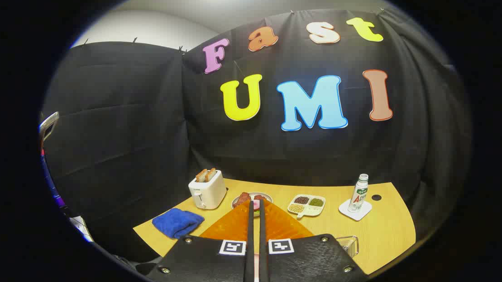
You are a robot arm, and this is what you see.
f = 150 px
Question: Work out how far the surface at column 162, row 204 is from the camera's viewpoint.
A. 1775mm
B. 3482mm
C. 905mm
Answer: C

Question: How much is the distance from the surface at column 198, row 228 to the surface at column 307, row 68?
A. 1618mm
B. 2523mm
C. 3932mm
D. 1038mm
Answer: D

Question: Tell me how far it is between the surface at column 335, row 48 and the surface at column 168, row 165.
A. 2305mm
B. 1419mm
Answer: B

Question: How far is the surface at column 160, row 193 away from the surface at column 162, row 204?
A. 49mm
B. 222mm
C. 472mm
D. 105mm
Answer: D

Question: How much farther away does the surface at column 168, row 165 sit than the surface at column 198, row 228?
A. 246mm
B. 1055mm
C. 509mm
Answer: C

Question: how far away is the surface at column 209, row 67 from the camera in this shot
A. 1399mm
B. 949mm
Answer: B

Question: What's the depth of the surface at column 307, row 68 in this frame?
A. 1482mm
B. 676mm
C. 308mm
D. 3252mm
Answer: B

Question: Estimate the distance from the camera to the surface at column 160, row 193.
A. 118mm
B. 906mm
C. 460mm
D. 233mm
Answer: B

